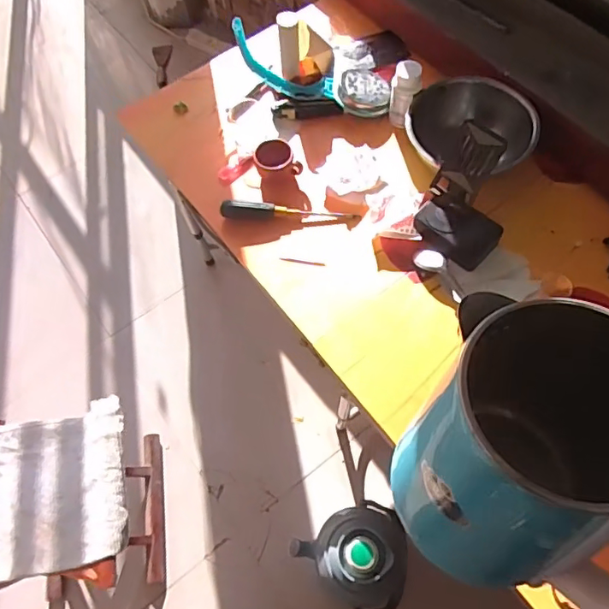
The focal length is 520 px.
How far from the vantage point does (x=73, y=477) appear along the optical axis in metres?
0.936

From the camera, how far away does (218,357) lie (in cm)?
133.5

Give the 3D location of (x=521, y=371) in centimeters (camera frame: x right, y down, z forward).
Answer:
(18.3, 5.7, 44.4)

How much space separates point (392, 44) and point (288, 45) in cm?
21.7

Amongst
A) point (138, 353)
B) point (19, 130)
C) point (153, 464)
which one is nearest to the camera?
point (153, 464)

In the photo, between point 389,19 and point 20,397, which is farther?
point 20,397

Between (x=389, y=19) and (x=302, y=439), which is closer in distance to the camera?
(x=389, y=19)

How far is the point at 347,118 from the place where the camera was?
3.044ft

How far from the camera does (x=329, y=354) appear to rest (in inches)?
29.80

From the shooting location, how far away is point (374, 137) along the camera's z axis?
914 mm

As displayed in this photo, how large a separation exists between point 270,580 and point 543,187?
934 mm

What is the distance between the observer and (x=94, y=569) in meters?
0.866

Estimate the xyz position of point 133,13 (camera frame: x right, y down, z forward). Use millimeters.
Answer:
(-575, -976, 1759)

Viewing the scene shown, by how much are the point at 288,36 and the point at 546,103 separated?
443mm

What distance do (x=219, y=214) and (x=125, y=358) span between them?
636 millimetres

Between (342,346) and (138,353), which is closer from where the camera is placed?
(342,346)

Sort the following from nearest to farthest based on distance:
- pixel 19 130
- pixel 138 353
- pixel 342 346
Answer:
pixel 342 346 < pixel 138 353 < pixel 19 130

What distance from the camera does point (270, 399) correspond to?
1.282m

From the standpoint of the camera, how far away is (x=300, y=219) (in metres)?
0.851

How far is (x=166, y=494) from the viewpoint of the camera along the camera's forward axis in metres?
1.180

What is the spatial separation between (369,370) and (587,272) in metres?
0.364

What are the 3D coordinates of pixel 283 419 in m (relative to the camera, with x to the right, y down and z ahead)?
(-0.050, 0.275, 1.256)

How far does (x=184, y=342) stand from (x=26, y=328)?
1.330 ft
